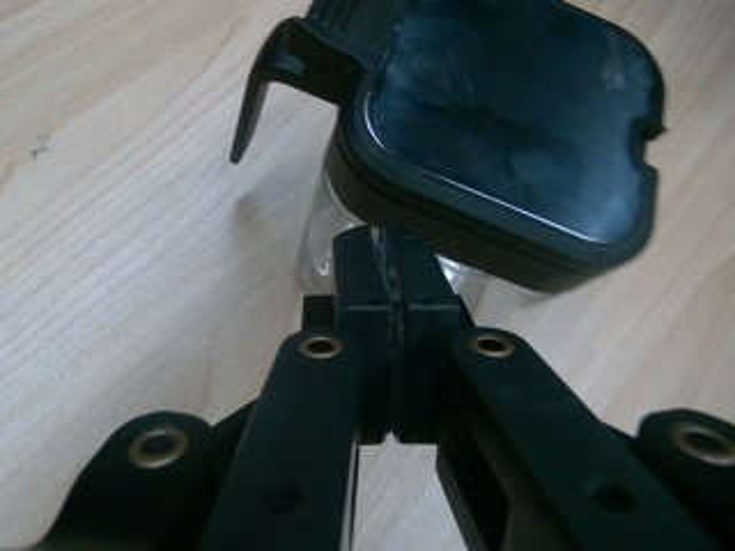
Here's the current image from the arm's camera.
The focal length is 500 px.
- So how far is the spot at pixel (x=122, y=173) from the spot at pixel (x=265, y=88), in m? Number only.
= 0.075
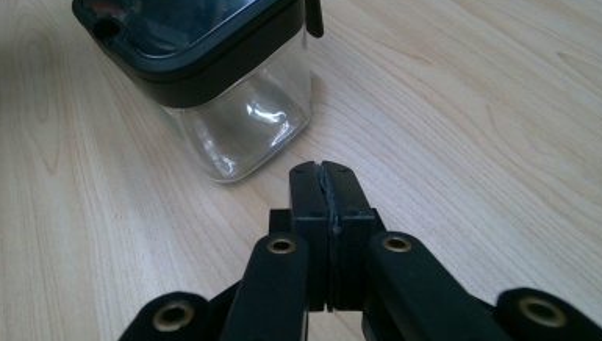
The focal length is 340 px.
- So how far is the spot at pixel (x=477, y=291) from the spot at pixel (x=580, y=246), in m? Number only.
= 0.050
